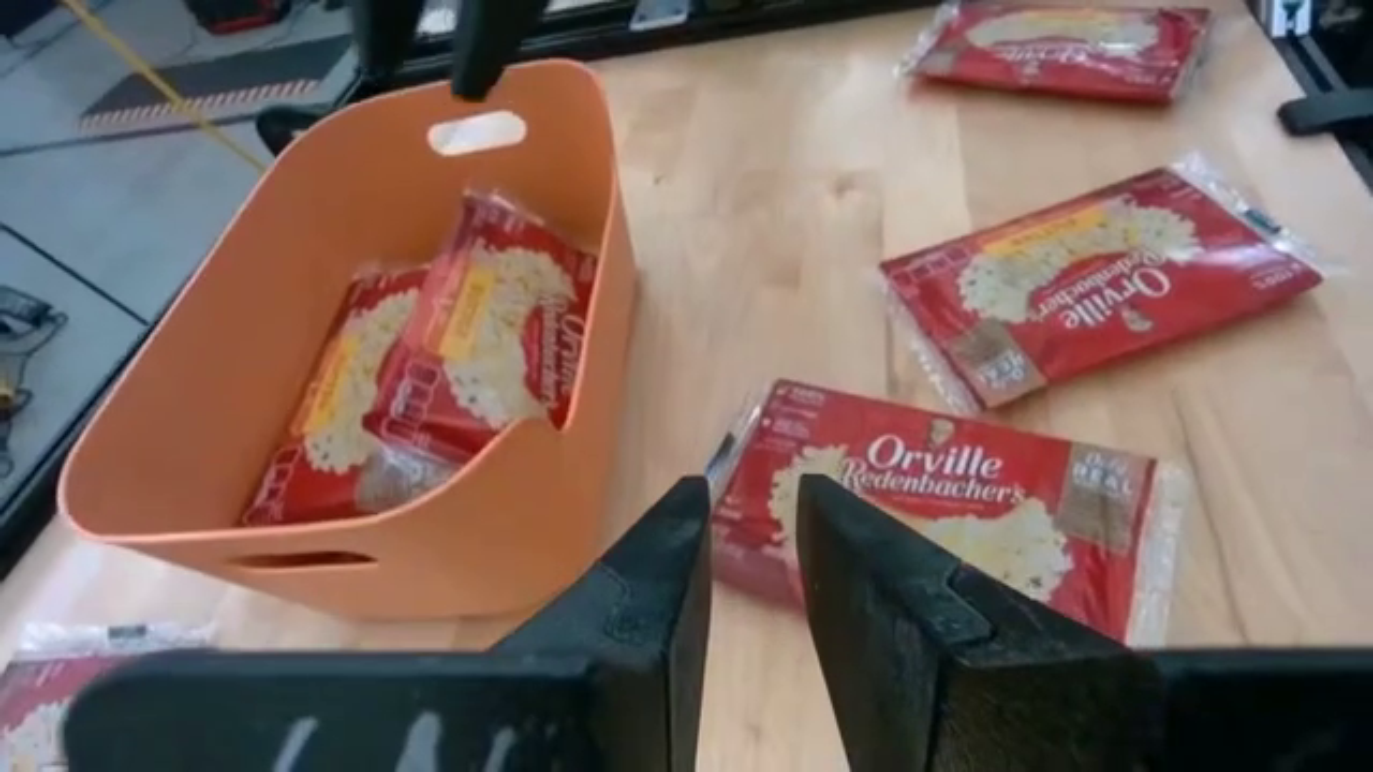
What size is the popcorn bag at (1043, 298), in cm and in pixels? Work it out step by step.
Physical span: about 17.7 cm
Endpoints: (914, 343), (1271, 220)
Apparent span = sqrt((1271 - 914)^2 + (343 - 220)^2) = 378 px
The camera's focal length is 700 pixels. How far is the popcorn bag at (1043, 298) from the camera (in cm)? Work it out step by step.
Distance from the camera = focal length * physical span / apparent span = 700 * 17.7 / 378 = 32.8 cm
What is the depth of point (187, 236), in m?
2.374
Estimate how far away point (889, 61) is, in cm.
51.0
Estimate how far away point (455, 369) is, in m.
0.311
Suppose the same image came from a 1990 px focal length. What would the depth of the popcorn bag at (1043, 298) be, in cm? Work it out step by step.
Distance from the camera = focal length * physical span / apparent span = 1990 * 17.7 / 378 = 93.2 cm
